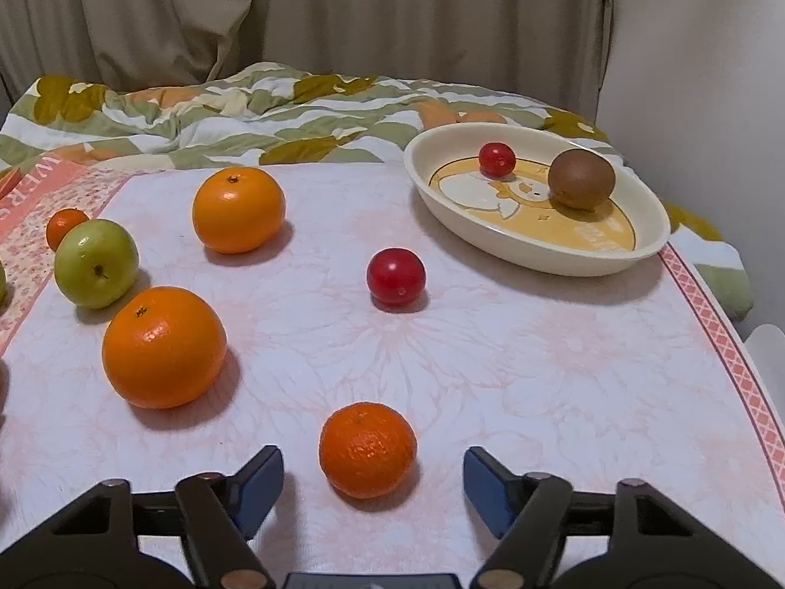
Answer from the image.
<question>Would nudging the camera leftward bring the kiwi closer to the middle of the view?</question>
<answer>No</answer>
<question>In a mirrored, selfie-style preview of this shot, which way from the kiwi is the red cherry tomato near (395, 271): left or right?</question>
<answer>Right</answer>
<question>In a top-to-bottom list of what's in the photo, would the red cherry tomato near (395, 271) be placed ahead of the kiwi?</question>
<answer>No</answer>
